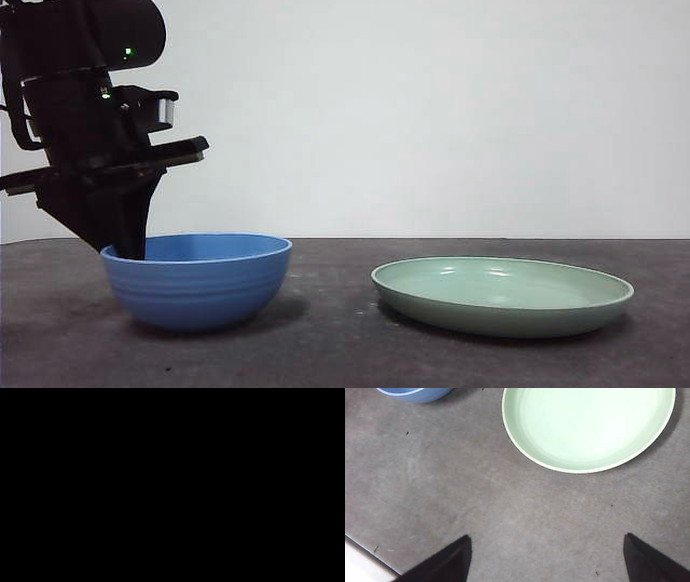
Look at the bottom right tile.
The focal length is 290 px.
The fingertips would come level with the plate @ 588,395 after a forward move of 27.4 cm.
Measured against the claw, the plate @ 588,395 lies right.
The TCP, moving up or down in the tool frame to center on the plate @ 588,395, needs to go 2.9 cm up.
